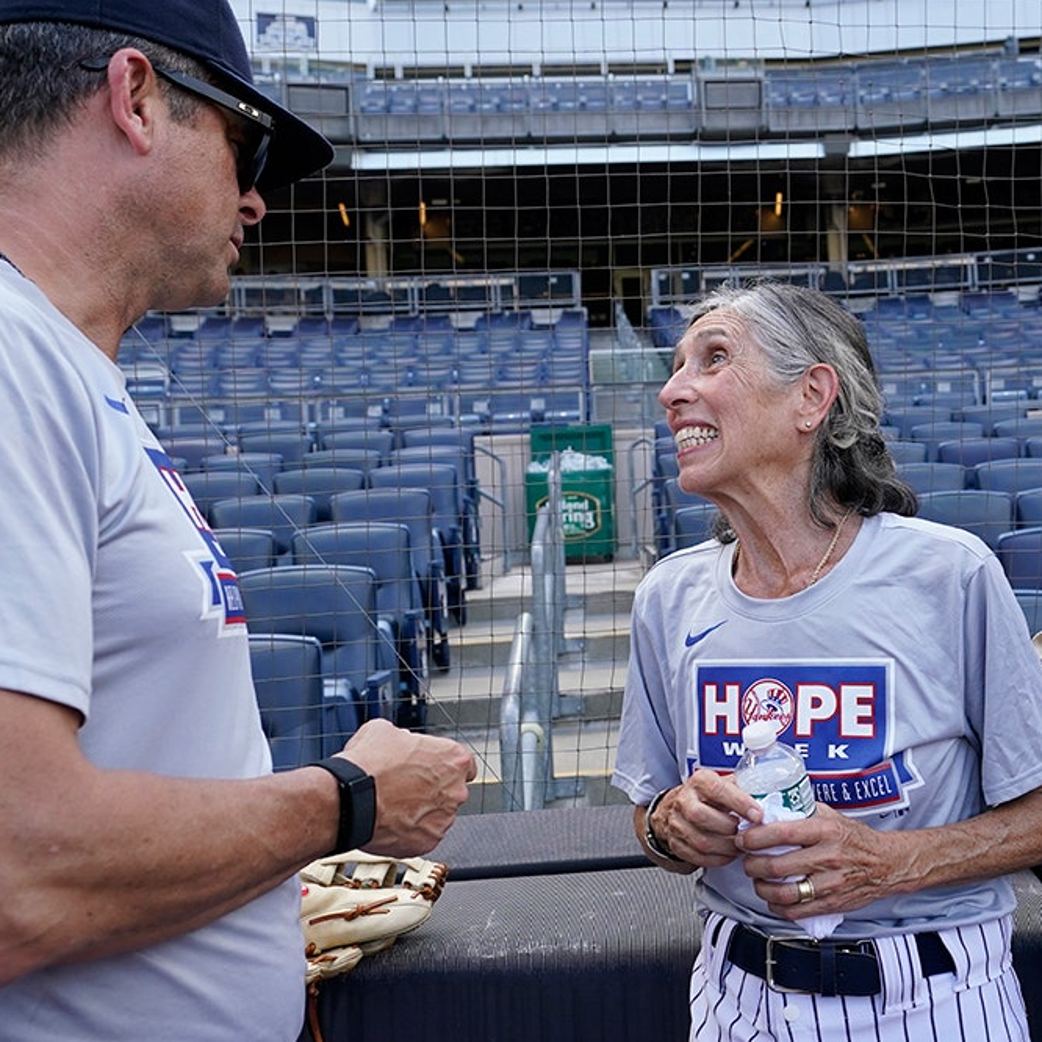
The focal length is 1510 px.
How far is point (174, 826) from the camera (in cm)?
88.7
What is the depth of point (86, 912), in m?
0.858
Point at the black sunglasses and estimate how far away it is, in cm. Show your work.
Pixel: (229, 104)
Opposite edges: (97, 58), (269, 154)
Size in the image = √((269 − 97)² + (154 − 58)²) = 197 px
Physical size ≈ 14.5 cm
Depth = focal length × physical size ÷ size in the image = 1510 × 14.5 ÷ 197 = 111.1 cm
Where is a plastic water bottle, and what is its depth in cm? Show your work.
Pixel: (779, 795)
Opposite edges: (756, 722), (823, 937)
Size in the image = √((823 − 756)² + (937 − 722)²) = 225 px
Physical size ≈ 19.8 cm
Depth = focal length × physical size ÷ size in the image = 1510 × 19.8 ÷ 225 = 132.9 cm
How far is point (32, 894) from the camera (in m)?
0.833
